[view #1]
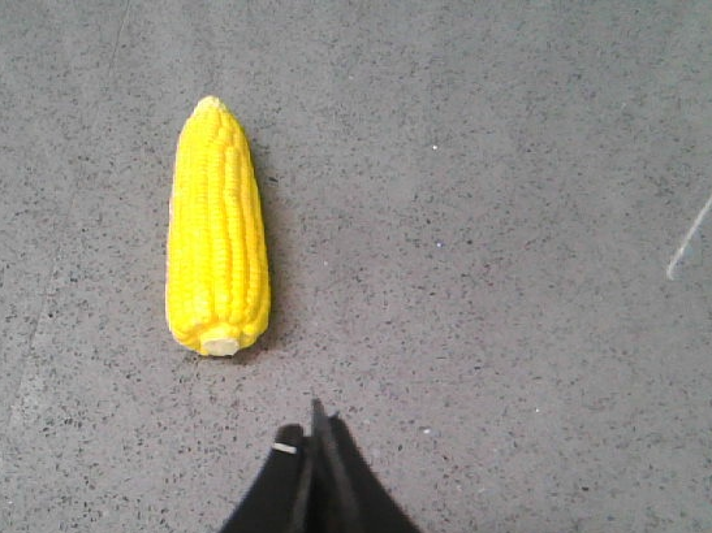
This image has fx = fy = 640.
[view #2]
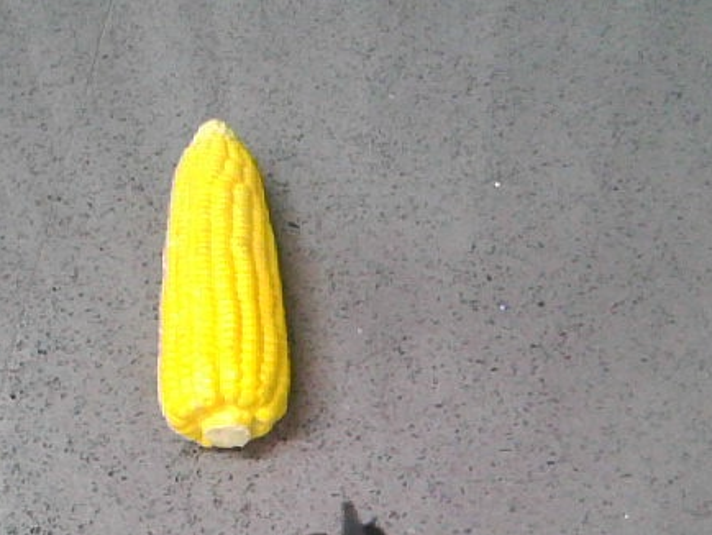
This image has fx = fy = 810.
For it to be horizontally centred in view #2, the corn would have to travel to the right.
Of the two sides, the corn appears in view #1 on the left.
